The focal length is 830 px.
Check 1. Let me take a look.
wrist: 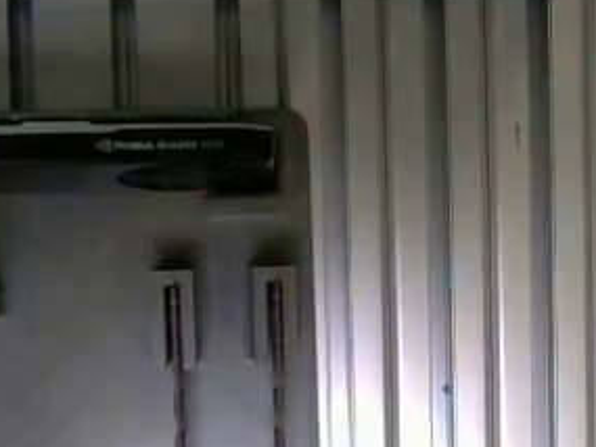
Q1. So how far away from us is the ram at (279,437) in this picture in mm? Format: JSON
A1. {"value_mm": 304}

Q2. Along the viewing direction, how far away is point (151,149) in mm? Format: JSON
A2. {"value_mm": 235}

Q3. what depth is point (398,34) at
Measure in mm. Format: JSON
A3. {"value_mm": 323}

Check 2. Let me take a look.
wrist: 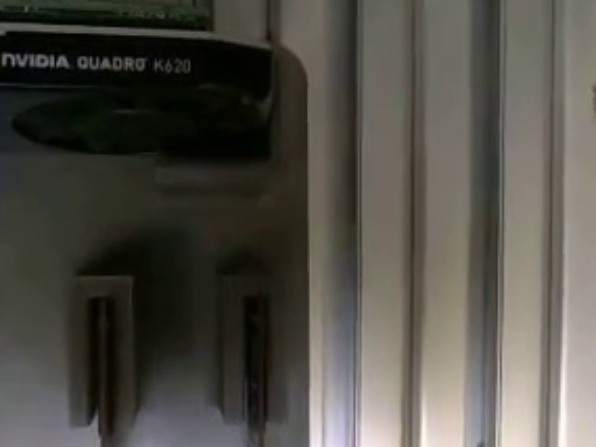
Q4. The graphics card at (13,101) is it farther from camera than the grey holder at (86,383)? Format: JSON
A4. {"value": false}

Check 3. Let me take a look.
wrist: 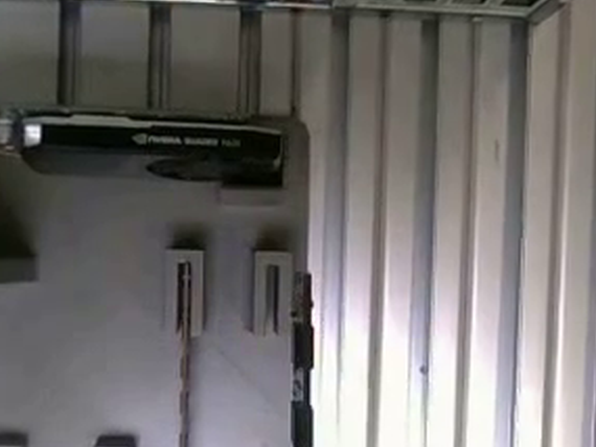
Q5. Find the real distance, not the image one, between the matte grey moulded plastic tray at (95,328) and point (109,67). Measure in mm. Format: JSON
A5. {"value_mm": 113}

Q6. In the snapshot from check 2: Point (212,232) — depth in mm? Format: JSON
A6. {"value_mm": 211}

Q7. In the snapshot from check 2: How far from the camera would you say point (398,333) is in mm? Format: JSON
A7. {"value_mm": 224}

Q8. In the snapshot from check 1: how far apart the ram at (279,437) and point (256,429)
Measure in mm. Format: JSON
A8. {"value_mm": 10}

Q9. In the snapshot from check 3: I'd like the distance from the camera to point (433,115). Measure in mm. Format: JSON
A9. {"value_mm": 371}

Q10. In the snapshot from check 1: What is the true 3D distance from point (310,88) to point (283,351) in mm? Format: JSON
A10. {"value_mm": 100}

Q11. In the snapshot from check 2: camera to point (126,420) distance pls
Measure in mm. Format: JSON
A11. {"value_mm": 188}

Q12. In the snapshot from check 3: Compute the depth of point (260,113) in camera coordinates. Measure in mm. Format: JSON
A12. {"value_mm": 364}

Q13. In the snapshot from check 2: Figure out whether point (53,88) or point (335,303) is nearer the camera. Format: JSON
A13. {"value": "point (53,88)"}

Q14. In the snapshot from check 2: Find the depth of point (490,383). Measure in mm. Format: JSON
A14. {"value_mm": 228}

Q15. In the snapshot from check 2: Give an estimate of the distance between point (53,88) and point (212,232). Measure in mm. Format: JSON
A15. {"value_mm": 80}

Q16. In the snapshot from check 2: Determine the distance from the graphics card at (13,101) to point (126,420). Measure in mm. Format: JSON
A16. {"value_mm": 82}

